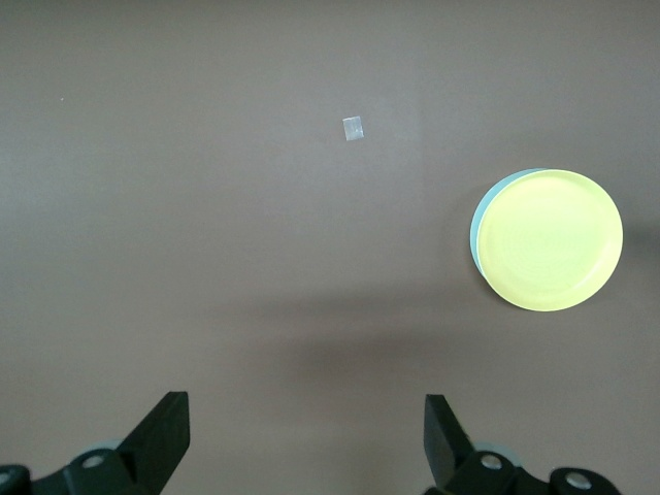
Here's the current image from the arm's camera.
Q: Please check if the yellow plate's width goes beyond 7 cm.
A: yes
